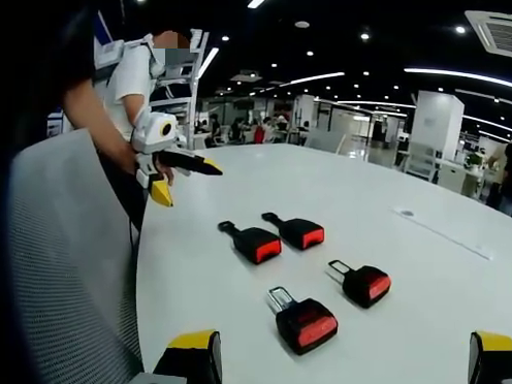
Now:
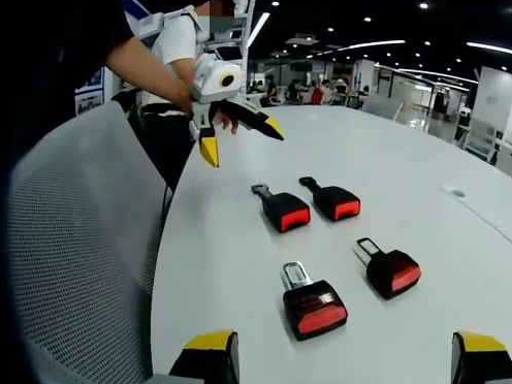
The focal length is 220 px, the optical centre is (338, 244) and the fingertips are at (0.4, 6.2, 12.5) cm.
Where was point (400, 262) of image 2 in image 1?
[370, 275]
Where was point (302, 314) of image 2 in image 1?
[299, 329]
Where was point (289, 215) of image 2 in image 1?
[263, 246]
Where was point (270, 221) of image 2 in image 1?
[244, 255]
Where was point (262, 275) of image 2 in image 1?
[247, 304]
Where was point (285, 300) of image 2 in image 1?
[278, 321]
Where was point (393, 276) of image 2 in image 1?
[369, 286]
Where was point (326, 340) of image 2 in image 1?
[323, 350]
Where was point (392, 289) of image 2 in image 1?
[370, 298]
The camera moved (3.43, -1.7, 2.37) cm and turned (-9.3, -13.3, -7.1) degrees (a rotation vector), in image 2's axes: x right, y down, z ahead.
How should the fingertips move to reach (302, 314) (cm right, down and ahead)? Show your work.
In image 1: (299, 329)
Lens distortion: small
Corrected for the turn = (299, 329) rotated by (9.3, 13.3, 7.1) degrees = (344, 287)
Parallax in x = 344 - 302 = 42 px
Pixels from centre = 344 - 338 = 6 px
Depth = (focal length · move right - pixels from centre · move ahead) / parallax = (220 · 3.43 - 6 · 2.37) / 42 = (754.6 - 14.22) / 42 = 740.38 / 42 = 17.6 cm
Right of the camera ≈ -3.0 cm
Down from the camera ≈ 5.9 cm
Offset = (right, down, depth) - fingertips = (-3.0, 5.9, 17.6) - (0.4, 6.2, 12.5) = (-3.4, -0.3, 5.1) cm
Between the fingers? no
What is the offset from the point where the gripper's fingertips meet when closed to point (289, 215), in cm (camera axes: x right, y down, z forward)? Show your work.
In image 1: (263, 246)
Lens distortion: too large to triangulate
Estimated depth ≈ 29.3 cm
Right of the camera ≈ -6.7 cm
Down from the camera ≈ -4.0 cm
Offset = (right, down, depth) - fingertips = (-6.7, -4.0, 29.3) - (0.4, 6.2, 12.5) = (-7.1, -10.2, 16.8) cm
Between the fingers? no
